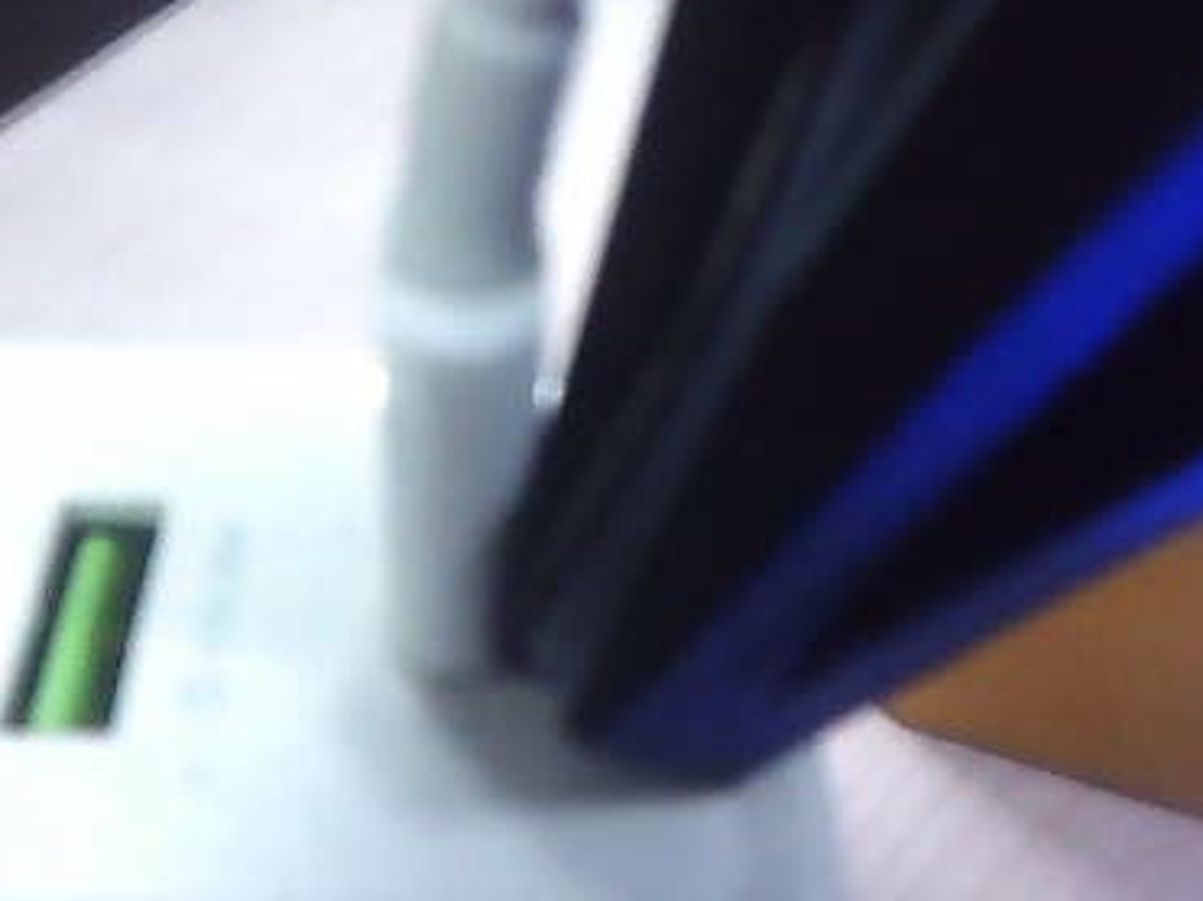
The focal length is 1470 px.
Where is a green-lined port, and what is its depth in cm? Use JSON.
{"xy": [69, 682], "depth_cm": 7.2}
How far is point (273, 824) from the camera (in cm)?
6.8
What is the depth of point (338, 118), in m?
0.276
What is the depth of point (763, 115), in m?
0.054
